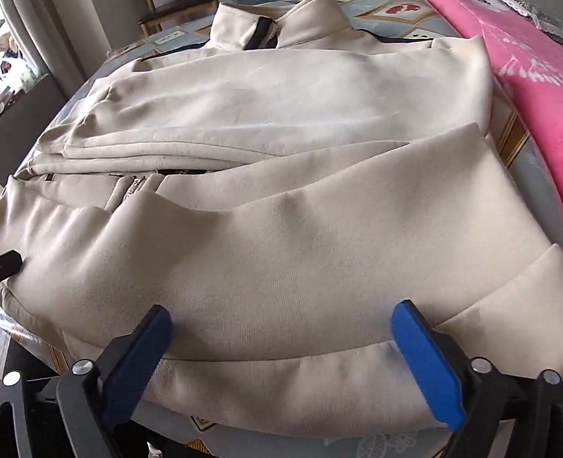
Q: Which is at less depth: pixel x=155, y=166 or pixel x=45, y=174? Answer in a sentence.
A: From the camera's viewpoint, the closer of pixel x=155, y=166 and pixel x=45, y=174 is pixel x=155, y=166.
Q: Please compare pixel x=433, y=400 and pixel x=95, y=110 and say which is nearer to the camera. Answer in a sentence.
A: Of pixel x=95, y=110 and pixel x=433, y=400, the one nearer the lens is pixel x=433, y=400.
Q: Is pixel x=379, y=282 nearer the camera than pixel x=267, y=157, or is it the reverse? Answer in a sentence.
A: Of pixel x=379, y=282 and pixel x=267, y=157, the one in front from the camera's view is pixel x=379, y=282.
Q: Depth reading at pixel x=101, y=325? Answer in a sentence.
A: From where the picture was taken, pixel x=101, y=325 is about 11.3 cm away.
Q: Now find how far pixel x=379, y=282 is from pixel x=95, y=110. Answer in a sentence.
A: As the crow flies, pixel x=95, y=110 to pixel x=379, y=282 is 31.5 cm.
